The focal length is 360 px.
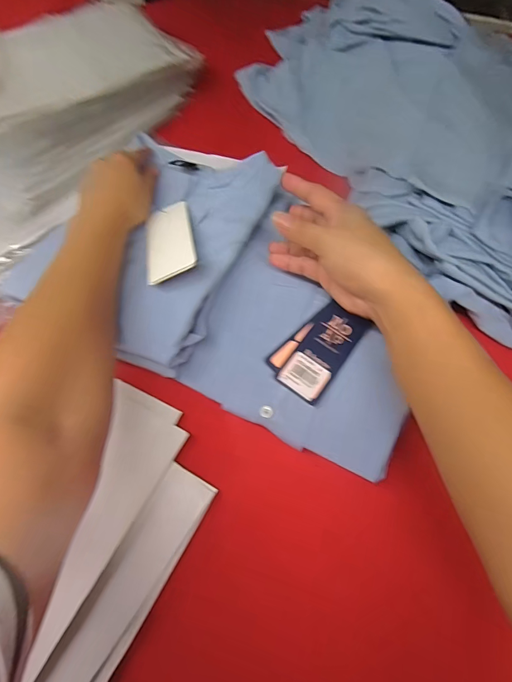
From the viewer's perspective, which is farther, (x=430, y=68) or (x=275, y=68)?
(x=275, y=68)

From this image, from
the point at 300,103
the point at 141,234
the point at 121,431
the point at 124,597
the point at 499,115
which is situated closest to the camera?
the point at 124,597

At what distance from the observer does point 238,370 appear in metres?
0.328

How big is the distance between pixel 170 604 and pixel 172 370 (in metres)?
0.192

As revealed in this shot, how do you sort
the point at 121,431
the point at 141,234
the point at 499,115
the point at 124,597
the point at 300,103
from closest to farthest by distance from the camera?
the point at 124,597
the point at 121,431
the point at 141,234
the point at 499,115
the point at 300,103

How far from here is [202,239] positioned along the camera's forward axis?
1.182 feet

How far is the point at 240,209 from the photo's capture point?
1.234ft

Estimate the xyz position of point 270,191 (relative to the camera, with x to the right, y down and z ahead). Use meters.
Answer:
(0.015, -0.156, 0.381)

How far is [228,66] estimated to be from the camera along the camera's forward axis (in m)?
0.550

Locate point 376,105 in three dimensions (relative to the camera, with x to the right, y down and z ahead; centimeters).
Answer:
(14.8, -29.0, 44.8)

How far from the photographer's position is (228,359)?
332 mm

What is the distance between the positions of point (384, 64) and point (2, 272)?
0.522 metres

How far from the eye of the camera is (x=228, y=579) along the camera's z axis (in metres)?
0.320

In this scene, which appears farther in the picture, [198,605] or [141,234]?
[141,234]

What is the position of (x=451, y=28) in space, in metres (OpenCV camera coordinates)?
(0.231, -0.370, 0.431)

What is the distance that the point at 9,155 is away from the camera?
0.422 metres

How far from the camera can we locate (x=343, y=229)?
0.269 metres

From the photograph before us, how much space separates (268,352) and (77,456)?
17.4 centimetres

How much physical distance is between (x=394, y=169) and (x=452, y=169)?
0.058m

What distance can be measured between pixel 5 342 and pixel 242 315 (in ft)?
0.620

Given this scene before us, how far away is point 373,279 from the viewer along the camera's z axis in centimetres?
25.7

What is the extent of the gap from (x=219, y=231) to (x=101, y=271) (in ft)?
0.407

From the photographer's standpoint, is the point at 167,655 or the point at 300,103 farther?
the point at 300,103
